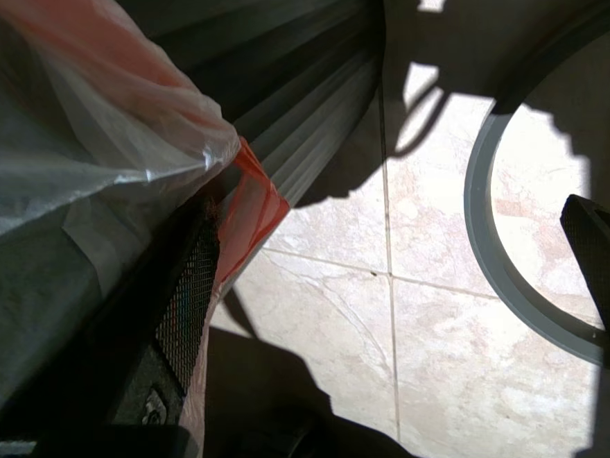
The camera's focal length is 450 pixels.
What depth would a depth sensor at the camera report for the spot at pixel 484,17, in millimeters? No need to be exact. Its depth is about 227 mm.
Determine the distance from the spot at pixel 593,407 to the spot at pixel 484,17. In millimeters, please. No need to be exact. Estimated: 322 mm.
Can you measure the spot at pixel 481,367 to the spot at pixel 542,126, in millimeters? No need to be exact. Close to 229 mm.
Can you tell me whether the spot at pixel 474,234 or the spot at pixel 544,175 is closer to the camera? Going with the spot at pixel 544,175.
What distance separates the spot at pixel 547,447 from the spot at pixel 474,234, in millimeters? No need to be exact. I get 252 mm.
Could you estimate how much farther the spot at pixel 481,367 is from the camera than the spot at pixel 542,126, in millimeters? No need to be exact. Estimated 138 mm.
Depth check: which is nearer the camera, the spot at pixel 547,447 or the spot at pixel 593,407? Going with the spot at pixel 593,407.
